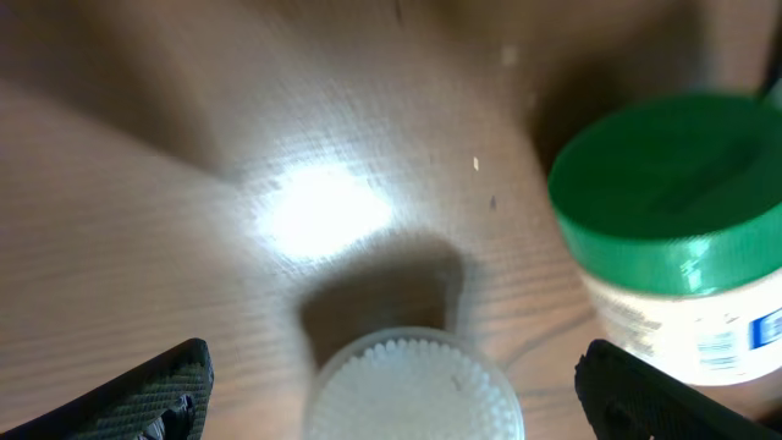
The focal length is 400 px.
[request] Say the move that gets the fingers lined up with the green-lidded plastic jar at (666, 177). Give it in inches. Number only. Positive means right and up.
[reply] 3.1, 1.4
[request] depth of the green-lidded plastic jar at (666, 177)
Give it in inches. Number only.
[reply] 4.4
